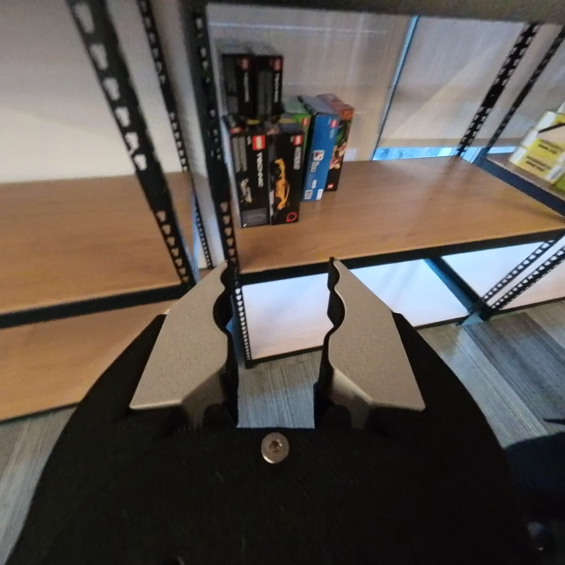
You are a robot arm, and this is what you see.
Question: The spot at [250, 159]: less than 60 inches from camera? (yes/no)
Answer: yes

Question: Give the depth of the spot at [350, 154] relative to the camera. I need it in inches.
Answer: Maybe 43.7 inches.

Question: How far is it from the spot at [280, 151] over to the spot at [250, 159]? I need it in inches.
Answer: approx 3.1 inches

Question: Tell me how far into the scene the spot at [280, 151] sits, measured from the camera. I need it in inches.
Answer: 23.3 inches or so.

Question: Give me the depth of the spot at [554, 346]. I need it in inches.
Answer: Estimated at 50.0 inches.

